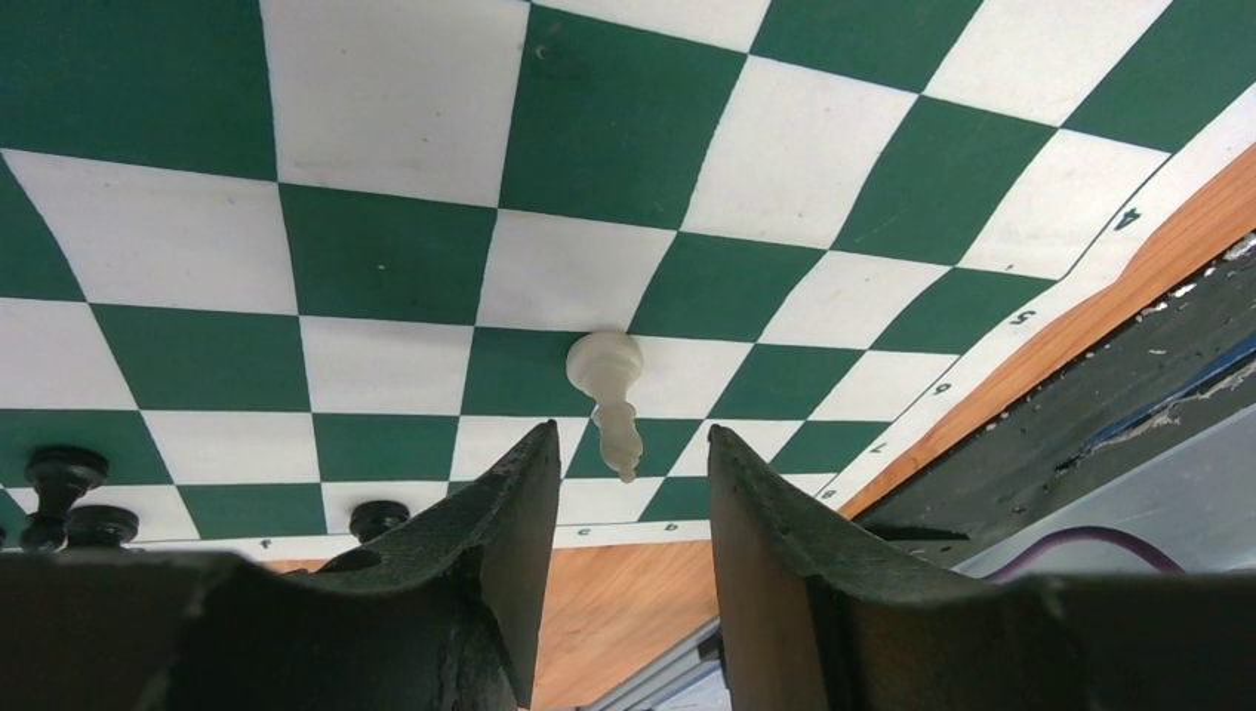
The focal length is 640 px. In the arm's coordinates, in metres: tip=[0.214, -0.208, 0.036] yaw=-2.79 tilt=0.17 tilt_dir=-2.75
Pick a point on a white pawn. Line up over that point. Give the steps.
White pawn: pixel (603, 356)
Spot straight below the gripper: (630, 423)
Gap right in the picture ≈ -0.004 m
Gap up in the picture ≈ 0.006 m
Picture right, in the arm's axes = (cos(yaw), sin(yaw)) = (cos(-2.79), sin(-2.79)) = (-0.939, -0.344)
Picture up, in the arm's axes = (-sin(yaw), cos(yaw)) = (0.344, -0.939)
Move = gap right * picture right + gap up * picture up = -0.004 * (-0.939, -0.344) + 0.006 * (0.344, -0.939) = (0.006, -0.004) m
New position = tip + move = (0.214, -0.208) + (0.006, -0.004) = (0.220, -0.212) m
Length of the move = sqrt(0.006^2 + (-0.004)^2) = 0.007 m
Lined up before moving (within 0.02 m)? 0.007 < 0.02, so yes
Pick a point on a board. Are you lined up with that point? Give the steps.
Board: pixel (347, 196)
Spot straight below the gripper: (630, 423)
Gap right in the picture ≈ -0.050 m
Gap up in the picture ≈ 0.057 m
Picture right, in the arm's axes = (cos(yaw), sin(yaw)) = (cos(-2.79), sin(-2.79)) = (-0.939, -0.344)
Picture up, in the arm's axes = (-sin(yaw), cos(yaw)) = (0.344, -0.939)
Move = gap right * picture right + gap up * picture up = -0.050 * (-0.939, -0.344) + 0.057 * (0.344, -0.939) = (0.067, -0.036) m
New position = tip + move = (0.214, -0.208) + (0.067, -0.036) = (0.281, -0.244) m
Length of the move = sqrt(0.067^2 + (-0.036)^2) = 0.076 m
Lined up (within 0.02 m)? 0.076 >= 0.02, so no
